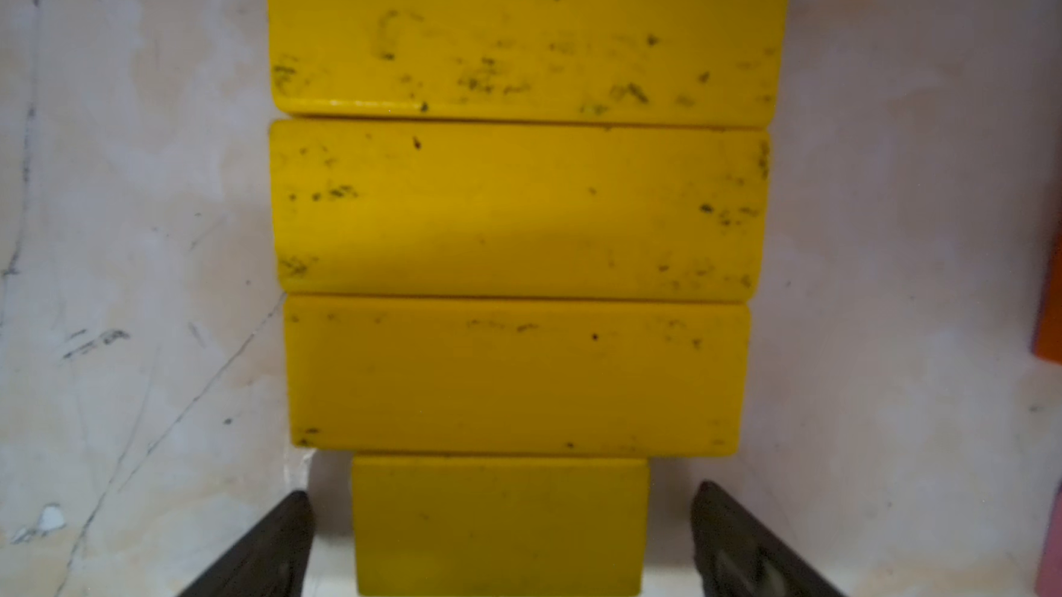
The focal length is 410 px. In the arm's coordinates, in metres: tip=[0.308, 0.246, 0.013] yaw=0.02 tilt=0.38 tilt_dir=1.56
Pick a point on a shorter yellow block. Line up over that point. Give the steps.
Shorter yellow block: at (499, 526)
Spot straight below the gripper: (494, 521)
Gap right in the picture: about 0.001 m
Gap up in the picture: about 0.006 m
Picture right, in the arm's axes = (cos(yaw), sin(yaw)) = (cos(0.02), sin(0.02)) = (1.000, 0.020)
Picture up, in the arm's axes = (-sin(yaw), cos(yaw)) = (-0.020, 1.000)
Move = gap right * picture right + gap up * picture up = 0.001 * (1.000, 0.020) + 0.006 * (-0.020, 1.000) = (0.001, 0.006) m
New position = tip + move = (0.308, 0.246) + (0.001, 0.006) = (0.309, 0.252) m
Distance to move = sqrt(0.001^2 + 0.006^2) = 0.006 m
Lined up to begin with (within 0.02 m)? 0.006 < 0.02, so yes
